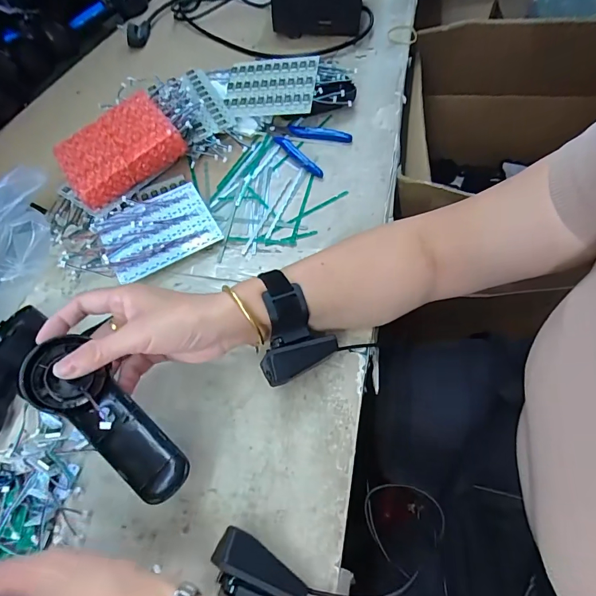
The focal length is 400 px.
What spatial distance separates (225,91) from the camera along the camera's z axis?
573mm

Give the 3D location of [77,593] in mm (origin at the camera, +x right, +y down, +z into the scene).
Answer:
(-128, 172, 231)

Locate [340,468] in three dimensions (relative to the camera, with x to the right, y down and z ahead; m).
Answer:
(0.037, 0.149, 0.349)

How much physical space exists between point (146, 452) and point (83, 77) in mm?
650

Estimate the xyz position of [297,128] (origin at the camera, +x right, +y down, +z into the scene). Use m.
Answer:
(-0.001, -0.231, 0.543)

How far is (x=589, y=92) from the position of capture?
2.542 ft

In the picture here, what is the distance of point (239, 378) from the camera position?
1.289 feet

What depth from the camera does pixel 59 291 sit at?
471 millimetres

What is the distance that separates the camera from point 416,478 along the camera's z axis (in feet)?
1.558

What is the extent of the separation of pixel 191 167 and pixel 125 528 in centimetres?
41.9

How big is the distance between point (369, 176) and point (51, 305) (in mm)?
414

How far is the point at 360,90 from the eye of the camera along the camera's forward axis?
0.559m

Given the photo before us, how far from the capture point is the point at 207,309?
12.74 inches

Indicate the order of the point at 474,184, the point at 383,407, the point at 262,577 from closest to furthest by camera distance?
the point at 262,577
the point at 383,407
the point at 474,184

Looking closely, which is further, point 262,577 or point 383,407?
point 383,407

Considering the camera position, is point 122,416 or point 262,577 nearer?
point 262,577

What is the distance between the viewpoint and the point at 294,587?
0.935ft

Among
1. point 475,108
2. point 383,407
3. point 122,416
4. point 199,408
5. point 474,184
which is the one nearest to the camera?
point 122,416

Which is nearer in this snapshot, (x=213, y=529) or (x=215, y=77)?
(x=213, y=529)

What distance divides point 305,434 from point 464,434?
20.8cm

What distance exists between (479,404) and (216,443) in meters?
0.287

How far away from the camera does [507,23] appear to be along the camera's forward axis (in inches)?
25.36

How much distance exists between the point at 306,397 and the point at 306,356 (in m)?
0.048
